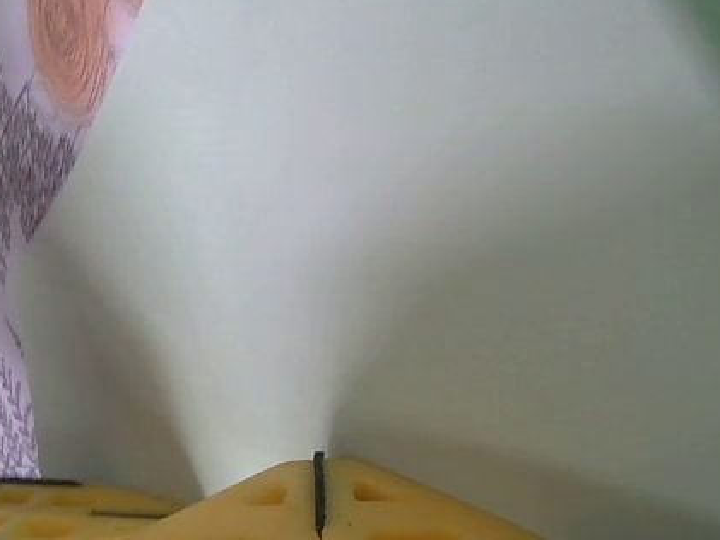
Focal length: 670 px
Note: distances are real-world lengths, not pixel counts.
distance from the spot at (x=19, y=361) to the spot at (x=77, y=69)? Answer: 11.3 cm
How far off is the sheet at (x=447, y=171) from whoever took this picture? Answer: 7.1 cm
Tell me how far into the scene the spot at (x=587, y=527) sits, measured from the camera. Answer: 6.9 cm
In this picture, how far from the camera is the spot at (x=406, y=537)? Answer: 7.2 cm
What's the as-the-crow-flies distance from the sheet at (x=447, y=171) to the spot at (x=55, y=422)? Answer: 16.2 cm
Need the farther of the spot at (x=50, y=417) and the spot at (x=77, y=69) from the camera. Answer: The spot at (x=50, y=417)
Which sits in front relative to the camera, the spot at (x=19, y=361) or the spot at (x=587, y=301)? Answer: The spot at (x=587, y=301)
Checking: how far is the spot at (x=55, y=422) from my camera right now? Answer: 18.9 cm
